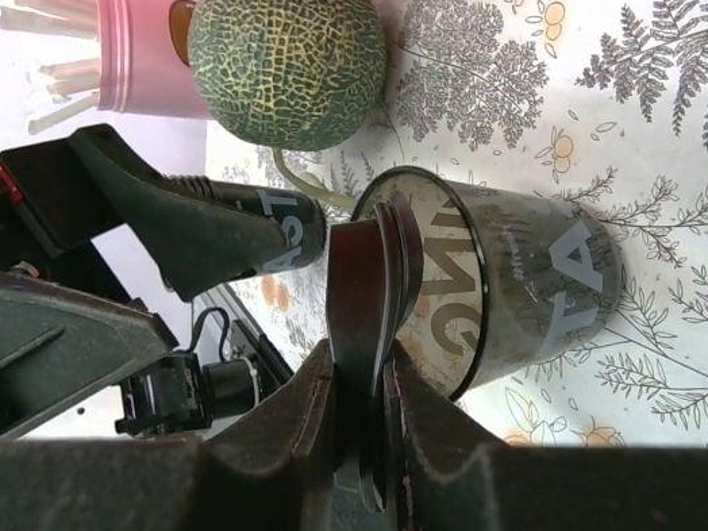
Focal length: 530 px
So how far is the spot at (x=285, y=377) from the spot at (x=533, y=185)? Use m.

0.357 meters

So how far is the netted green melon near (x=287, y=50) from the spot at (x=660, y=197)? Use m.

0.194 meters

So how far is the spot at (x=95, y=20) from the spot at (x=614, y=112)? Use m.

0.375 meters

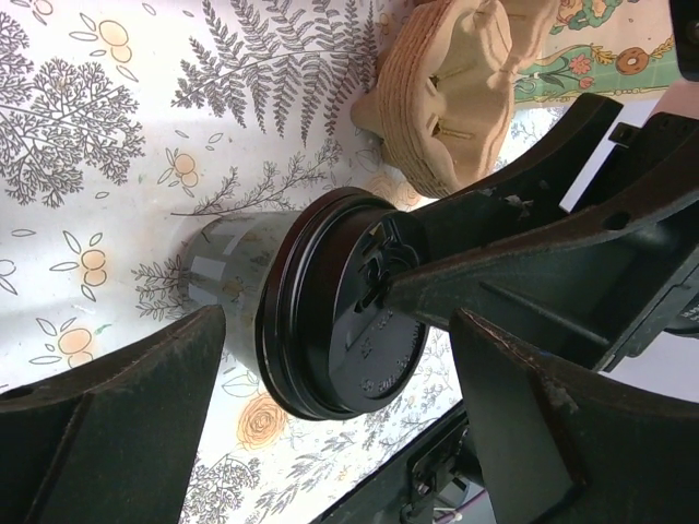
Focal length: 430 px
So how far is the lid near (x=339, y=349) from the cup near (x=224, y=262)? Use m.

0.071 meters

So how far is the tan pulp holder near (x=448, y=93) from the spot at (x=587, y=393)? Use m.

0.270 meters

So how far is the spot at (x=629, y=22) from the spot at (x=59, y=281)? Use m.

0.401 meters

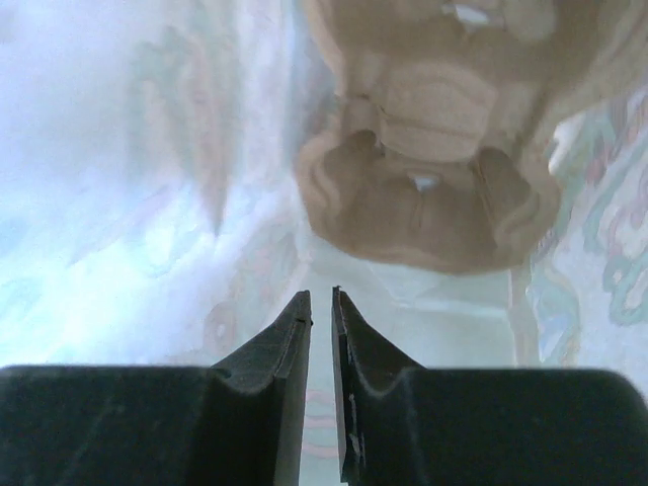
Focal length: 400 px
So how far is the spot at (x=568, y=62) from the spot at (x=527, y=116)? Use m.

0.028 meters

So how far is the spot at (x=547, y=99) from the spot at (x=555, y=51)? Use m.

0.021 meters

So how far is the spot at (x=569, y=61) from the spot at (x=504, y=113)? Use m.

0.033 meters

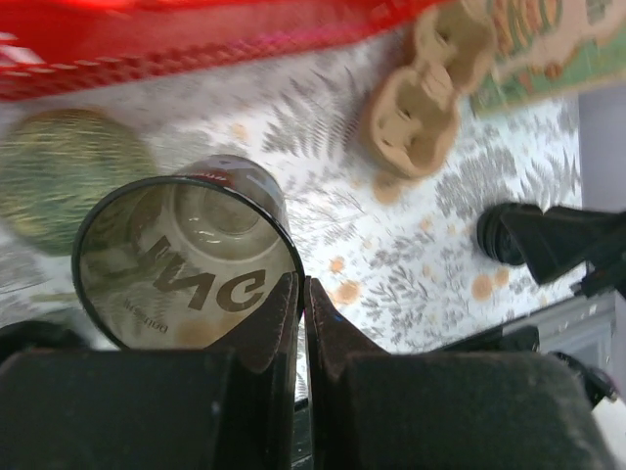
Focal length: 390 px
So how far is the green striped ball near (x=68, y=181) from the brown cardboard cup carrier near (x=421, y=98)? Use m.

0.356 meters

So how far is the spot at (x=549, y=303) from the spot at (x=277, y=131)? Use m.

0.517 meters

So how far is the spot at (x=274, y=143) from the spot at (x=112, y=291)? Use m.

0.298 meters

